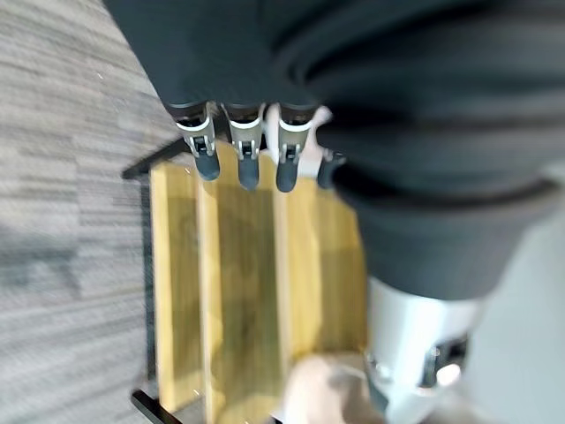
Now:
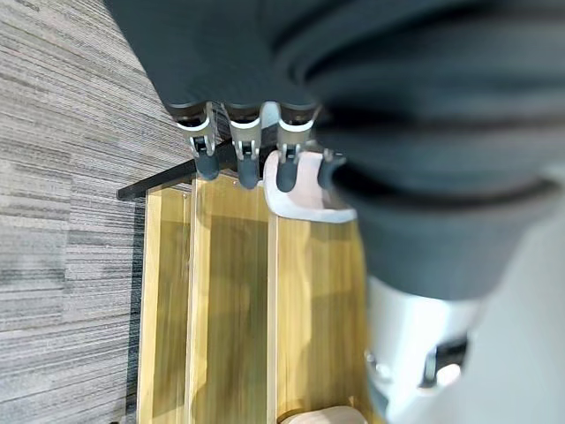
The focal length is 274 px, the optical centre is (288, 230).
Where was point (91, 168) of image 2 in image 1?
[94, 149]
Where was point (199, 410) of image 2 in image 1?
[218, 369]
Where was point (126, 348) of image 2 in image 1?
[143, 320]
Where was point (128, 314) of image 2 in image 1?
[142, 289]
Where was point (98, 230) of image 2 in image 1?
[106, 209]
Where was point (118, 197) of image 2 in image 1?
[123, 176]
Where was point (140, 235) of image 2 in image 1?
[147, 213]
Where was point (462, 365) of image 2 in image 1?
on the gripper
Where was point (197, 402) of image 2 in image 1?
[215, 362]
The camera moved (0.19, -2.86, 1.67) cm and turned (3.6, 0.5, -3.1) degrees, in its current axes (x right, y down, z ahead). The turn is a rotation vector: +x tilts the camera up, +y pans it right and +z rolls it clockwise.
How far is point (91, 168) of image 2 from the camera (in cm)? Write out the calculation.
Match in image 1: (94, 149)
Lens distortion: small
With the camera's turn undone = (94, 149) rotated by (-3.6, -0.5, 3.1) degrees = (98, 157)
Parallax in y = 157 - 168 = -11 px
Pixels from centre = 157 - 230 = -73 px
Depth = (focal length · move down - pixels from centre · move ahead) / parallax = (274 · (-2.86) - (-73) · 1.67) / (-11) = (-783.64 - (-121.91)) / (-11) = -661.73 / (-11) = 60.2 cm
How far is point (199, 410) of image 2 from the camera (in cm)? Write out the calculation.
Match in image 1: (218, 369)
Lens distortion: small
With the camera's turn undone = (218, 369) rotated by (-3.6, -0.5, 3.1) degrees = (205, 387)
Parallax in y = 387 - 410 = -23 px
Pixels from centre = 387 - 230 = 157 px
Depth = (focal length · move down - pixels from centre · move ahead) / parallax = (274 · (-2.86) - 157 · 1.67) / (-23) = (-783.64 - 262.19) / (-23) = -1045.83 / (-23) = 45.5 cm
